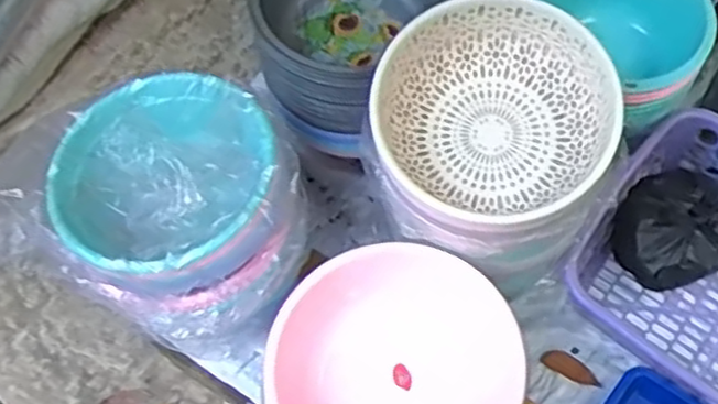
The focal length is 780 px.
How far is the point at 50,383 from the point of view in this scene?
139.6 centimetres

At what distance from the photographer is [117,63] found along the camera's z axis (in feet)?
5.086

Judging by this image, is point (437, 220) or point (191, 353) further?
point (191, 353)

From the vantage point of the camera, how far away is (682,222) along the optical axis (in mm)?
919

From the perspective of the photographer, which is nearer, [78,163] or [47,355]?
[78,163]

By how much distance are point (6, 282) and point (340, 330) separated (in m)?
0.832

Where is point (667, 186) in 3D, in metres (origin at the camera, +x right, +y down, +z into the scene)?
(0.384, -0.019, 0.941)

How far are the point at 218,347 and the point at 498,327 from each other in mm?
349

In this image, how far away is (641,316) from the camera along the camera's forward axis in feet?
3.242

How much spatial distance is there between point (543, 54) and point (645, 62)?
0.796ft

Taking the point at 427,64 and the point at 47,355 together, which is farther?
the point at 47,355

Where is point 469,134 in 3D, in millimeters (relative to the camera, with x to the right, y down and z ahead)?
(123, -74, 854)

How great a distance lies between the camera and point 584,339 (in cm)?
98.5

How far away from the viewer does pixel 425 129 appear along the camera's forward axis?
0.857 meters

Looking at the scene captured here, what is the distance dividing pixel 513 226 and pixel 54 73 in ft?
3.586

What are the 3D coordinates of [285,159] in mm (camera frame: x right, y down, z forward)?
(-77, -45, 831)

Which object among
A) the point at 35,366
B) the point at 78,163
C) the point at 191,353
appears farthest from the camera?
the point at 35,366

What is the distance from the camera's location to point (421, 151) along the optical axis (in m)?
0.850

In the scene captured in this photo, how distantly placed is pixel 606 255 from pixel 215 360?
1.739ft

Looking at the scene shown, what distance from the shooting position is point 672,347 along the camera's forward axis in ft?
3.198

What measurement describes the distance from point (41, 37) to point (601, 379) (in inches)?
45.60

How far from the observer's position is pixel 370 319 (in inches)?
33.67

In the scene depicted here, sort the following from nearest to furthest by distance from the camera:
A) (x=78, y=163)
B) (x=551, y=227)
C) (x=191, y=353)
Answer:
(x=551, y=227), (x=78, y=163), (x=191, y=353)
